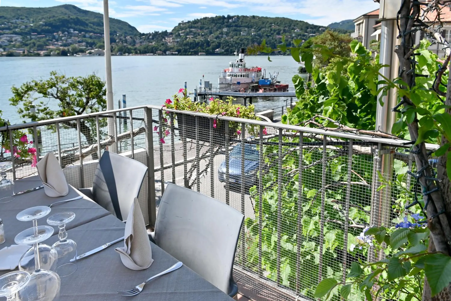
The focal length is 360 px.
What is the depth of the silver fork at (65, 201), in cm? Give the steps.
Opposite edges: (48, 206), (82, 196)
True span ≈ 18.7 cm
Apparent span = √((82 - 48)² + (206 - 196)²) = 35 px
Distance = focal length · true span / apparent span = 360 · 18.7 / 35 = 192.3 cm
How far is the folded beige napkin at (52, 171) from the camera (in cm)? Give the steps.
Opposite edges: (47, 153), (62, 196)
True span ≈ 24.5 cm
Apparent span = √((62 - 47)² + (196 - 153)²) = 46 px
Distance = focal length · true span / apparent span = 360 · 24.5 / 46 = 191.7 cm
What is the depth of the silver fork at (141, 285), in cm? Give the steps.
Opposite edges: (120, 295), (182, 264)
True span ≈ 22.1 cm
Apparent span = √((182 - 120)² + (295 - 264)²) = 69 px
Distance = focal length · true span / apparent span = 360 · 22.1 / 69 = 115.3 cm
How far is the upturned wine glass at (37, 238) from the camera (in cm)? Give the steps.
Opposite edges: (33, 206), (42, 269)
True span ≈ 19.9 cm
Apparent span = √((42 - 33)² + (269 - 206)²) = 64 px
Distance = focal length · true span / apparent span = 360 · 19.9 / 64 = 111.9 cm
